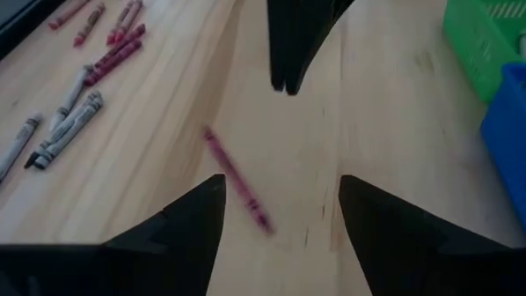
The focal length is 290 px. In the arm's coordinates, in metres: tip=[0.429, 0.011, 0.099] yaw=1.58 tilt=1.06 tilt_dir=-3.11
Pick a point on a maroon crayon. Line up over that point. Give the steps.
Maroon crayon: pixel (235, 181)
Spot straight below the gripper: (286, 268)
Error right in the image ≈ -0.036 m
Error up in the image ≈ 0.064 m
Image right, in the arm's axes = (cos(yaw), sin(yaw)) = (cos(1.58), sin(1.58)) = (-0.009, 1.000)
Image up, in the arm's axes = (-sin(yaw), cos(yaw)) = (-1.000, -0.009)
Move = error right × image right + error up × image up = -0.036 × (-0.009, 1.000) + 0.064 × (-1.000, -0.009) = (-0.064, -0.037) m
Target = tip + move = (0.429, 0.011) + (-0.064, -0.037) = (0.365, -0.026) m
Distance to move = √((-0.064)² + (-0.037)²) = 0.074 m
Already lined up (within 0.02 m)? 0.074 ≥ 0.02, so no
